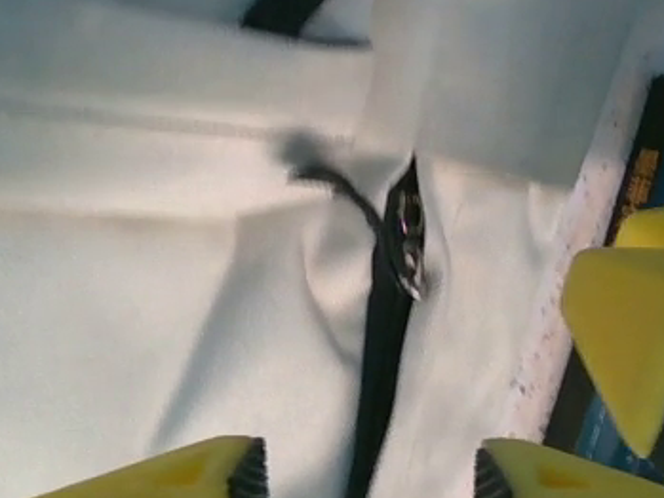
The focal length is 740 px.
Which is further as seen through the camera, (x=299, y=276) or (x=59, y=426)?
(x=299, y=276)

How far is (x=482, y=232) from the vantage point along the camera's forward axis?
0.600 feet

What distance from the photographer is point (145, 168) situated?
132 millimetres

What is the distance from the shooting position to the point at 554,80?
0.175 metres

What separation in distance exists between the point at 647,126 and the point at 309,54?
0.145m

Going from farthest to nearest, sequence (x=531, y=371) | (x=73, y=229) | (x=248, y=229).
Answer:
(x=531, y=371)
(x=248, y=229)
(x=73, y=229)

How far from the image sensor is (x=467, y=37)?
0.539 feet

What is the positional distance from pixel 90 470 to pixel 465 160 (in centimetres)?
10.4

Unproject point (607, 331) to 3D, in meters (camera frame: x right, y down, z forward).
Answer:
(0.052, 0.015, 0.138)

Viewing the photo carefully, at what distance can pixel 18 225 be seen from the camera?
12.6 cm

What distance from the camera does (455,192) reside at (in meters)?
0.175

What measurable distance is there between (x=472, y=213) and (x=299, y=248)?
47 mm

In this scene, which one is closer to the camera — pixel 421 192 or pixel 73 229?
pixel 73 229

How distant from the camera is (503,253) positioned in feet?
0.620

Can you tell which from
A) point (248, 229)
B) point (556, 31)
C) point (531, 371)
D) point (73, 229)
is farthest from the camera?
point (531, 371)

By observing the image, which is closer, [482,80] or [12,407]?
[12,407]

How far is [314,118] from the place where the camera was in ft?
0.480

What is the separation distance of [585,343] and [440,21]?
0.075m

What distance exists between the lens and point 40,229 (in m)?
0.128

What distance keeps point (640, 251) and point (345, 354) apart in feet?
0.227

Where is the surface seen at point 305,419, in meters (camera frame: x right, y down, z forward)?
(-0.006, 0.038, 0.171)

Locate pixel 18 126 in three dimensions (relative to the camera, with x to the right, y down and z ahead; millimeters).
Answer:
(-51, -20, 122)

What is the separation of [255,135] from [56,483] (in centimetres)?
7.5
